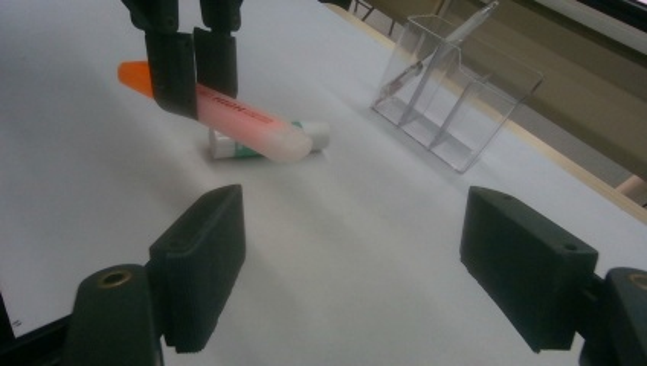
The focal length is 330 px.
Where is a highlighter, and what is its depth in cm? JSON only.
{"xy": [260, 130], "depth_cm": 16.3}
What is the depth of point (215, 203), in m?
0.084
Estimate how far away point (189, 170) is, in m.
0.242
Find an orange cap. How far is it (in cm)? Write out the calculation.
Position in the image: (133, 72)
Edges: (132, 61), (136, 91)
Apparent size = sqrt((136 - 132)^2 + (91 - 61)^2) = 30 px
Real size ≈ 1.7 cm
Depth = focal length * real size / apparent size = 330 * 1.7 / 30 = 18.7 cm
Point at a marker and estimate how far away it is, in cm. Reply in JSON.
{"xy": [225, 148], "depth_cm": 24.6}
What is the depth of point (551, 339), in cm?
7.0
